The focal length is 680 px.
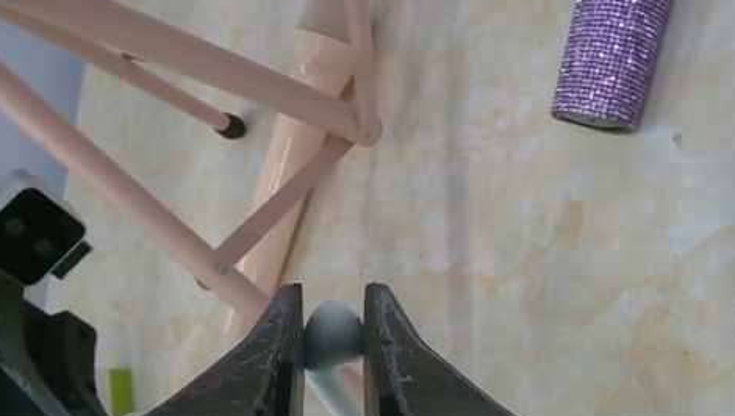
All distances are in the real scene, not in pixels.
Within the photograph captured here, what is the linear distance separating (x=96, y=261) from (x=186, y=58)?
0.467 m

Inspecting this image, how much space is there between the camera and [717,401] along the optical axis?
25.4 centimetres

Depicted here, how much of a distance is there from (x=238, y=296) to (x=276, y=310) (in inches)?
5.97

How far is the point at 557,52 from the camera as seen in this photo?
341 millimetres

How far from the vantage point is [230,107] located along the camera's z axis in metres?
0.567

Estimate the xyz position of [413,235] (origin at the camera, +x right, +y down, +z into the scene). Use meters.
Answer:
(0.026, 0.015, 0.385)

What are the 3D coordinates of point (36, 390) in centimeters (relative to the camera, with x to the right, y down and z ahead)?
(-11.8, 6.5, 23.9)

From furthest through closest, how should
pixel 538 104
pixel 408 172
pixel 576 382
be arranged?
pixel 408 172 → pixel 538 104 → pixel 576 382

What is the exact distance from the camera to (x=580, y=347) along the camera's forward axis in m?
0.298

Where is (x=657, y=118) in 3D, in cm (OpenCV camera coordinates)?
(12.6, -3.9, 29.6)

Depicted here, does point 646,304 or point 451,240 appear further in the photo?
point 451,240

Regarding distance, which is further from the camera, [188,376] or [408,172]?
[188,376]

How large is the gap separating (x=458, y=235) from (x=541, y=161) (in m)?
0.059

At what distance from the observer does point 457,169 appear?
372mm

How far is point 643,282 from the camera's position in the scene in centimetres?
28.4

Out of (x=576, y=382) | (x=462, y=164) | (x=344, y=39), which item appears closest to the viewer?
(x=576, y=382)

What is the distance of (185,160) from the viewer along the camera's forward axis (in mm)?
606

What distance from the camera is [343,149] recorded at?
382 mm

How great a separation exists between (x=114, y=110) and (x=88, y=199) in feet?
0.345

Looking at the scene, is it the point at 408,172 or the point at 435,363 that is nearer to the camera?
the point at 435,363

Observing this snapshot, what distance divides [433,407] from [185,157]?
0.557m

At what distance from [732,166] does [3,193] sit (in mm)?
316

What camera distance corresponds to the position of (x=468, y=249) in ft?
1.162
